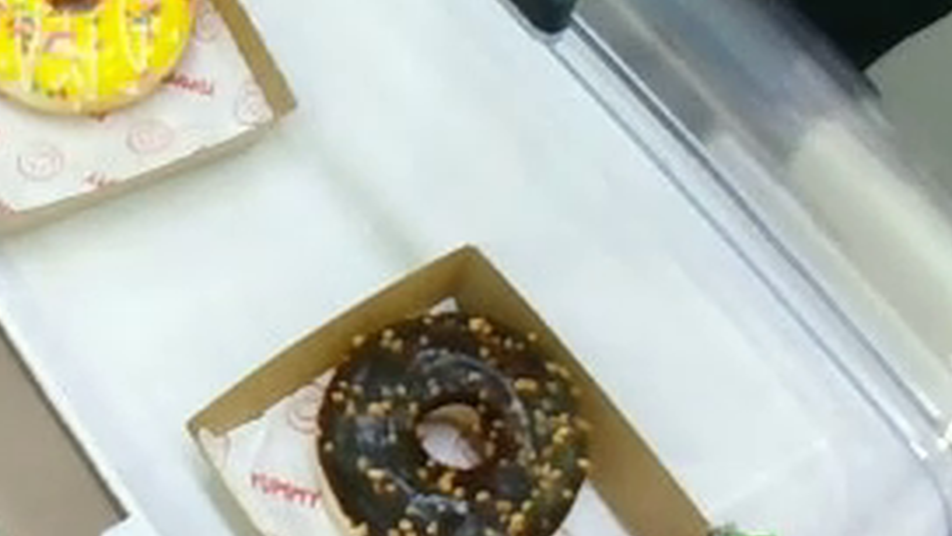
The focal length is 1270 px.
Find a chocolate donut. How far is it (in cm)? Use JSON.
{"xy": [418, 509], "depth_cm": 40.3}
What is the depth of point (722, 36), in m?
0.335
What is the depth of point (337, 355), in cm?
44.2
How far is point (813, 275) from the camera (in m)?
0.298
